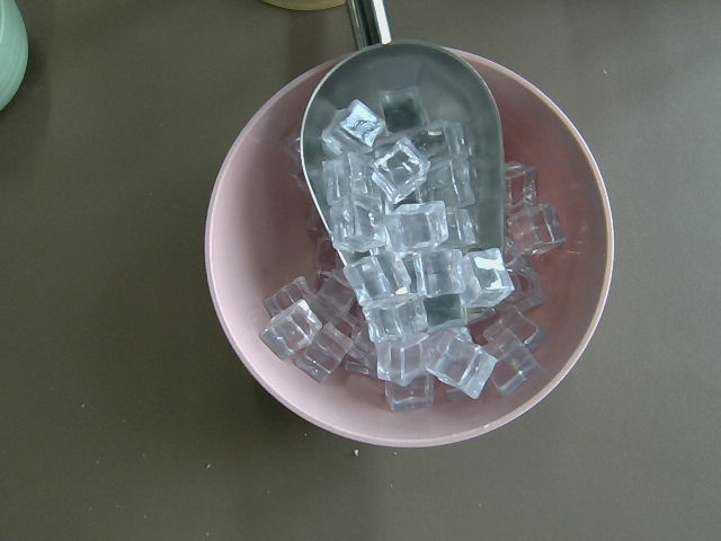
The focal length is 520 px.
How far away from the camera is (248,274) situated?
0.29m

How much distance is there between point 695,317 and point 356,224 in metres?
0.23

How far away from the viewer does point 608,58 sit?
35.5 centimetres

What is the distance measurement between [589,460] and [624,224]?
6.02 inches

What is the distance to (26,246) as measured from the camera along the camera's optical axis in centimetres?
37.2

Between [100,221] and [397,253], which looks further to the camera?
[100,221]

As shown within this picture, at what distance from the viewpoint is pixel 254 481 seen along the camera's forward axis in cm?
34.1

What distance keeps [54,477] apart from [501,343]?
0.31 meters

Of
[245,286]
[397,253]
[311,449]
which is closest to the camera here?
[397,253]

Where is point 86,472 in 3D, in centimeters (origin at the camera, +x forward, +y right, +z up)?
(35.0, -18.6, -13.8)

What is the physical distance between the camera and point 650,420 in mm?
327

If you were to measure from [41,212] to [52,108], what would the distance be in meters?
0.08

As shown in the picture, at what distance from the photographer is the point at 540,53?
14.17 inches

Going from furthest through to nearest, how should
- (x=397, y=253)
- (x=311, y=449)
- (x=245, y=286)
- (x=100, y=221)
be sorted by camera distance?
(x=100, y=221) → (x=311, y=449) → (x=245, y=286) → (x=397, y=253)

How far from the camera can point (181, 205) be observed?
367 millimetres

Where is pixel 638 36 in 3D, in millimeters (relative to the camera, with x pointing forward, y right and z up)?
(356, 189, 159)

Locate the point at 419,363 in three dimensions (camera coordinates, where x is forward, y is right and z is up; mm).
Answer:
(262, 29, -48)

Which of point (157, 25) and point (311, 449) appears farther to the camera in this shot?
point (157, 25)

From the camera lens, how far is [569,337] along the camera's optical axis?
9.96 inches

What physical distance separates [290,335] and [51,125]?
0.848 ft

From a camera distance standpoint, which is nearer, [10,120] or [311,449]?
[311,449]

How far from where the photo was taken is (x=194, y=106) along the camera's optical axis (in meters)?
0.38

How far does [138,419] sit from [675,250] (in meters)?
0.37
